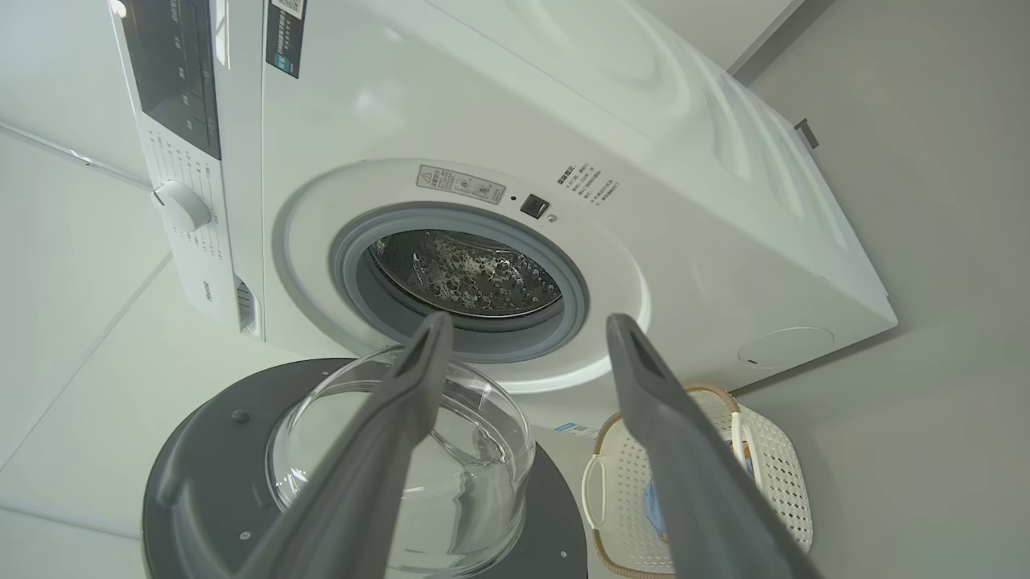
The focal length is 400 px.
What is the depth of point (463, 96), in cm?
28.6
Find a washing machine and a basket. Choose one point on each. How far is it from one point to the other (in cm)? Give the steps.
Washing machine: at (495, 162), depth: about 32.6 cm
Basket: at (631, 548), depth: about 60.7 cm
Gap in the image plane: about 52.7 cm
Depth gap = 60.7 - 32.6 = 28.1 cm
Straight-line distance = sqrt(gap in the image plane^2 + depth gap^2) = sqrt(52.7^2 + 28.1^2) = 59.7 cm
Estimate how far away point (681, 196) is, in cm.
33.0
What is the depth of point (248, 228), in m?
0.432
